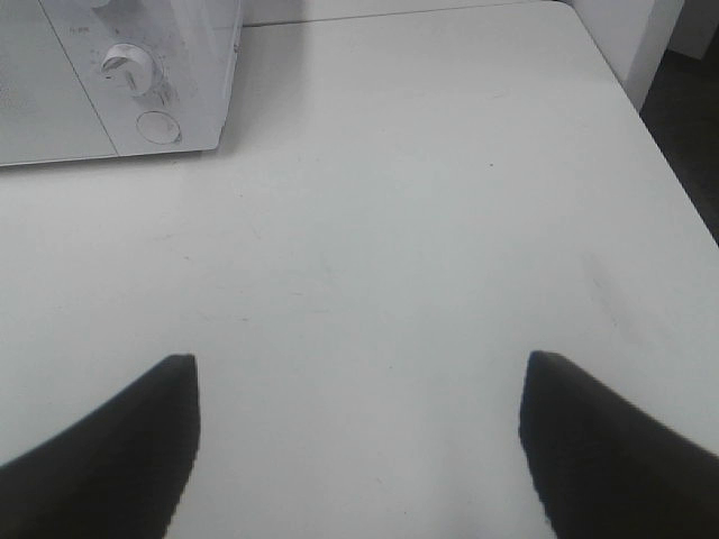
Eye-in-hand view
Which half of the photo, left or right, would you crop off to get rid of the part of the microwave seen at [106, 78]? left
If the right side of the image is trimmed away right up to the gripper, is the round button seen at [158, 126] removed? no
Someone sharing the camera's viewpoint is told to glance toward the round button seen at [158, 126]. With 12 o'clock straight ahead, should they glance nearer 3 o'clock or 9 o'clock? 9 o'clock
